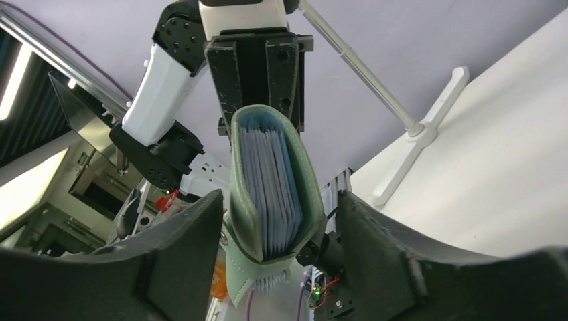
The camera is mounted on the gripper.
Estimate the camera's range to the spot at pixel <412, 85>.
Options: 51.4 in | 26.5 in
26.5 in

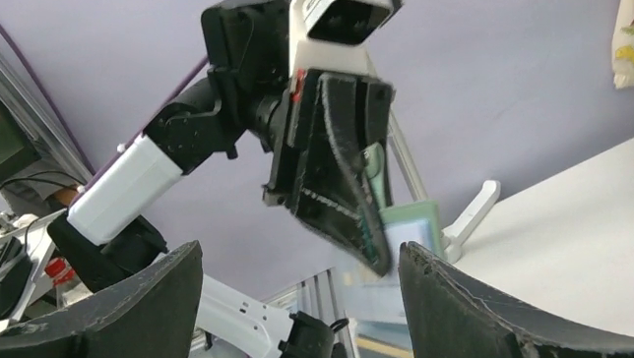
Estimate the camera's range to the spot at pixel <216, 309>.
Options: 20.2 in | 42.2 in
20.2 in

